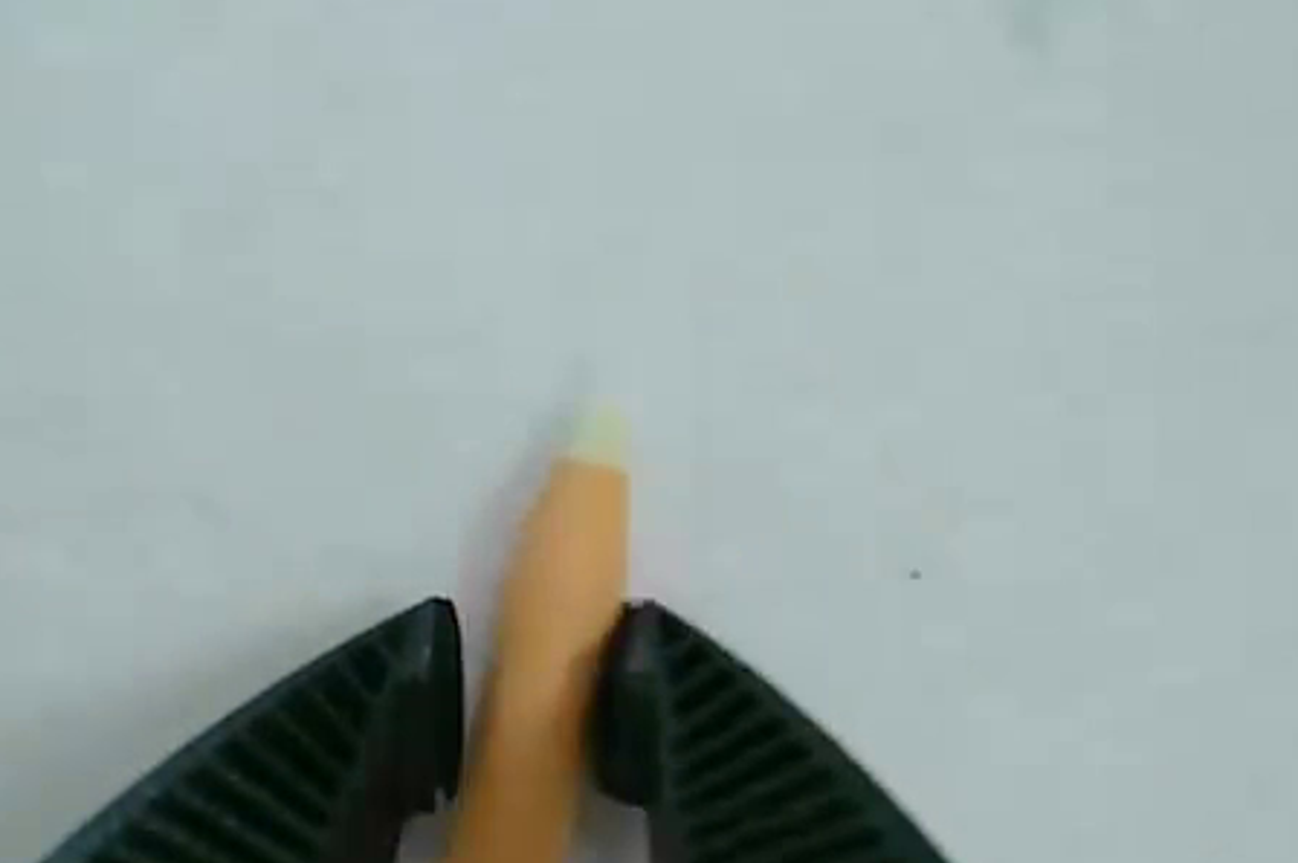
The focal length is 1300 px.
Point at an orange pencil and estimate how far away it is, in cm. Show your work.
Location: (549, 618)
Opposite edges: (468, 767), (579, 790)
Size in pixels = √((579 − 468)² + (790 − 767)²) = 113 px
Actual size ≈ 1.1 cm
Distance from the camera = focal length × actual size ÷ size in pixels = 1300 × 1.1 ÷ 113 = 12.7 cm
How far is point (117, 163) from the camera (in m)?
0.14
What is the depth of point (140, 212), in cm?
14.4
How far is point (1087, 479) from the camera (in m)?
0.15
